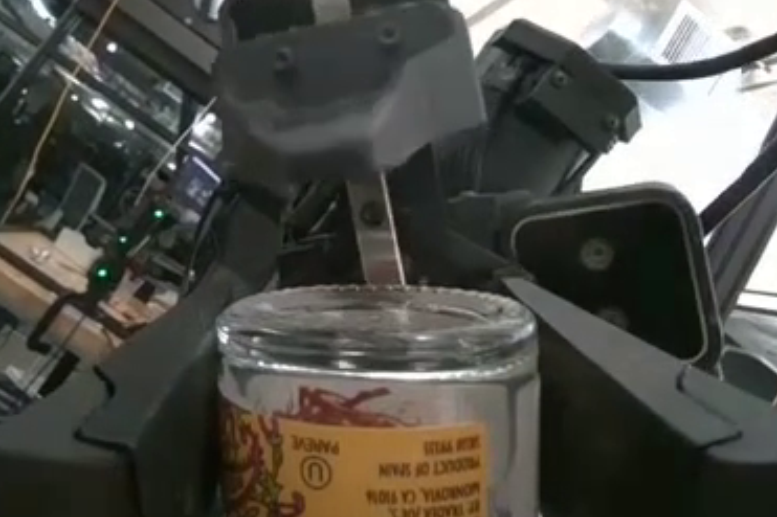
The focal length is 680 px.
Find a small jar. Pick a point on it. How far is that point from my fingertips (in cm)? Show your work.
Where the fingertips would meet: at (373, 314), depth ≈ 11.0 cm
Small jar: at (378, 384), depth ≈ 7.4 cm
Forward = object depth - fingertip depth = 7.4 - 11.0 = -3.6 cm
Right of the fingertips ≈ -0.3 cm
Down from the fingertips ≈ 0.2 cm
Distance = sqrt(forward^2 + right^2 + down^2) = sqrt((-3.6)^2 + (-0.3)^2 + 0.2^2) = 3.6 cm
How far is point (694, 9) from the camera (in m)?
2.801
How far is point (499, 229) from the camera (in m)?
0.197
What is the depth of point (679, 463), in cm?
6.3
